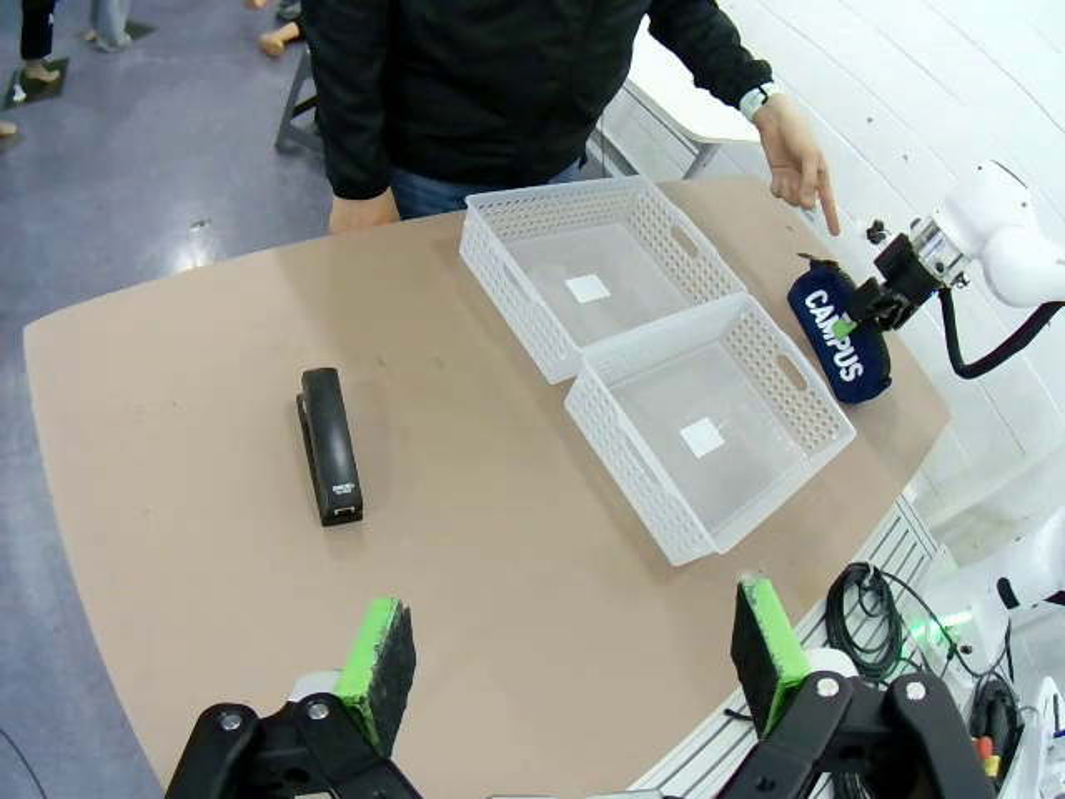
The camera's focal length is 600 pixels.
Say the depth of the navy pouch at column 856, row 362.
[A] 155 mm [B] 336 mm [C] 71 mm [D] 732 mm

[D]

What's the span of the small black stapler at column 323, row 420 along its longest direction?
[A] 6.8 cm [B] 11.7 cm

[B]

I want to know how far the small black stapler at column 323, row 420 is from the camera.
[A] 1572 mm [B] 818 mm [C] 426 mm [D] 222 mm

[C]

